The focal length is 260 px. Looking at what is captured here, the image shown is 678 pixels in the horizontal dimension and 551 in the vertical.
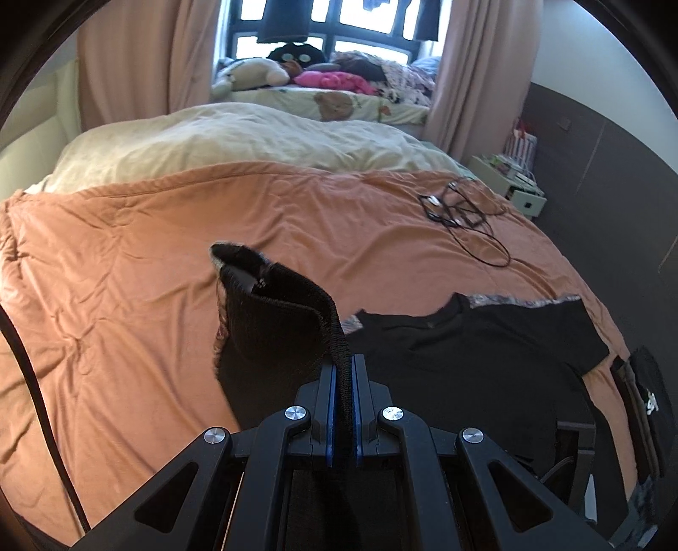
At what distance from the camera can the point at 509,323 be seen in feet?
1.280

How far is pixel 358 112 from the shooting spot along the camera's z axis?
3.547ft

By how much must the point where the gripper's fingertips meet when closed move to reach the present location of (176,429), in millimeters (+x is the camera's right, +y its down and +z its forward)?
(-188, 121, 98)

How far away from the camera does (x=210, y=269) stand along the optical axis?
390 mm

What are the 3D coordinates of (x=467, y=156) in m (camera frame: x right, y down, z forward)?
(0.758, -0.820, 1.270)

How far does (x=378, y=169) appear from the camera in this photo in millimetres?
662

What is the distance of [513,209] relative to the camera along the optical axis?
74.3cm

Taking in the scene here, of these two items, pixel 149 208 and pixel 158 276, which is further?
pixel 149 208

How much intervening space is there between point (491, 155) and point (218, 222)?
62.24 inches

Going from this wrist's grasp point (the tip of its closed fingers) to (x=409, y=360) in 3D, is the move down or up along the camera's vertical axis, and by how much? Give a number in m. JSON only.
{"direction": "down", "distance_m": 0.052}

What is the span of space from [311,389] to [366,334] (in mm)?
259

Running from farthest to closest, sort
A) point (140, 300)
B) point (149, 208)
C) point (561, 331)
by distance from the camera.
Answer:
point (149, 208), point (561, 331), point (140, 300)

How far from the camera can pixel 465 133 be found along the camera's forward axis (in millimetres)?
1143

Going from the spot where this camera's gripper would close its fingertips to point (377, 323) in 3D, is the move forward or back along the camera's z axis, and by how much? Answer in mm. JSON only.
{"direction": "forward", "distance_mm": 233}

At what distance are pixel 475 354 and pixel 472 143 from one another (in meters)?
1.424

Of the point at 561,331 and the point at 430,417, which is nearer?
the point at 430,417

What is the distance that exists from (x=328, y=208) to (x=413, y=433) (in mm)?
520

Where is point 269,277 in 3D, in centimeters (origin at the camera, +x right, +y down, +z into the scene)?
(-4.5, -1.1, 16.1)

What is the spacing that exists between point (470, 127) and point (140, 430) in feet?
5.647

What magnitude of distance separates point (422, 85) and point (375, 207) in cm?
127.5

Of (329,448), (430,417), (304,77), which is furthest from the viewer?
(304,77)

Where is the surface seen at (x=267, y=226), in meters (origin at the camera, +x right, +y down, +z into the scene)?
(-0.140, -0.128, 0.474)

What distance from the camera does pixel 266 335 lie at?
5.85 inches

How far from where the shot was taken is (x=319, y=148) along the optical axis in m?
0.661

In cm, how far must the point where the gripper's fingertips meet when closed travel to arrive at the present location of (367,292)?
28.2

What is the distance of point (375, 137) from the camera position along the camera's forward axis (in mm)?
769
